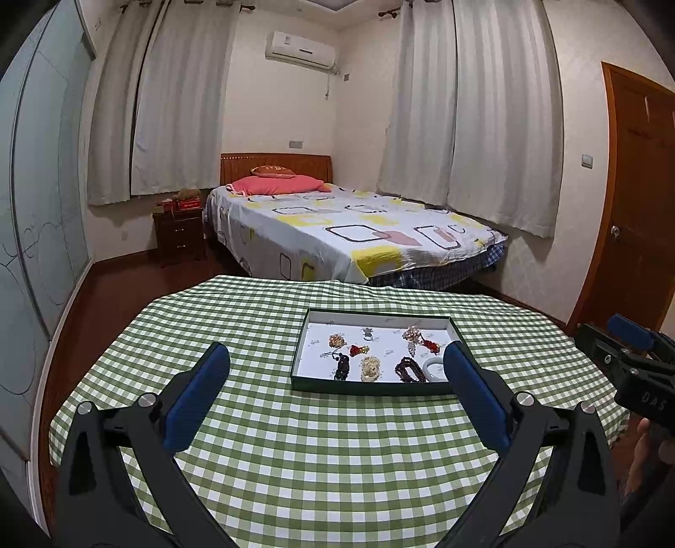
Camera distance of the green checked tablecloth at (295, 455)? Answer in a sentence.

In this image, the depth of the green checked tablecloth at (295, 455) is roughly 0.9 ft.

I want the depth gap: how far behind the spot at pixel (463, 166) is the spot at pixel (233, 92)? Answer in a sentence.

The camera's distance to the spot at pixel (233, 92) is greater than its distance to the spot at pixel (463, 166) by 1.1 ft.

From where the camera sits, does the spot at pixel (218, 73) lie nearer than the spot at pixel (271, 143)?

yes

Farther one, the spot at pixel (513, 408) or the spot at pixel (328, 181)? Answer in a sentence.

Checking the spot at pixel (513, 408) against the spot at pixel (328, 181), the farther from the camera turns out to be the spot at pixel (328, 181).

